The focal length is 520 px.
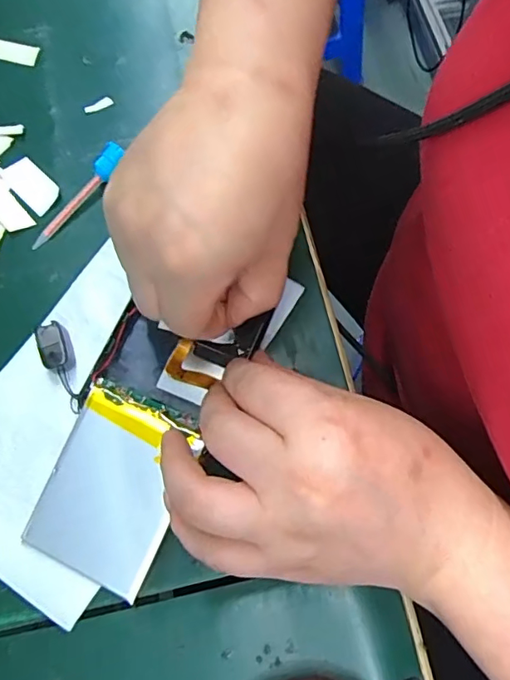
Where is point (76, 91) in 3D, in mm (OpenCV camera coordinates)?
(-115, -159, 333)

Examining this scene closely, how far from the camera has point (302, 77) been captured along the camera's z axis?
0.669 feet

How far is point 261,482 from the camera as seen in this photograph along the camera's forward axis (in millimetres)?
193

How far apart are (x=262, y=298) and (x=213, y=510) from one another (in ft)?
0.331

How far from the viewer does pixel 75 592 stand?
0.239 meters

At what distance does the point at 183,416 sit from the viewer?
10.15 inches

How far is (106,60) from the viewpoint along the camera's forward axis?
342 millimetres

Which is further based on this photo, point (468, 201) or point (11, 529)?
point (11, 529)

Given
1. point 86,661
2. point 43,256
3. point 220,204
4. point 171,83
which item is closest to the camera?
point 220,204

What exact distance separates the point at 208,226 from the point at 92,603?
0.180 metres

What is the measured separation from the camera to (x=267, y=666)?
23.0 centimetres

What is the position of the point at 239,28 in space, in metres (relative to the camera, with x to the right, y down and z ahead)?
(-0.006, -0.118, 0.196)

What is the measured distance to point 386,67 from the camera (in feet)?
3.960

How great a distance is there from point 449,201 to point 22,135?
0.261 m

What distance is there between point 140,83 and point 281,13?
16.7cm

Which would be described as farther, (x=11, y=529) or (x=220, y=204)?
(x=11, y=529)

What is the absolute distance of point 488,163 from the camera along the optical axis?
7.35 inches

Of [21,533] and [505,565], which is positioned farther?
[21,533]

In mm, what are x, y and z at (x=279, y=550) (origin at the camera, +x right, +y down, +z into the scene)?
(9, 80, 196)

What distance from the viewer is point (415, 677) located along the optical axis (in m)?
0.227

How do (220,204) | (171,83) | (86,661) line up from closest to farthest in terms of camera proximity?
1. (220,204)
2. (86,661)
3. (171,83)

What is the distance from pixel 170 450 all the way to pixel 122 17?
309 mm

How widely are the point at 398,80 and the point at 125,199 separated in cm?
123.3
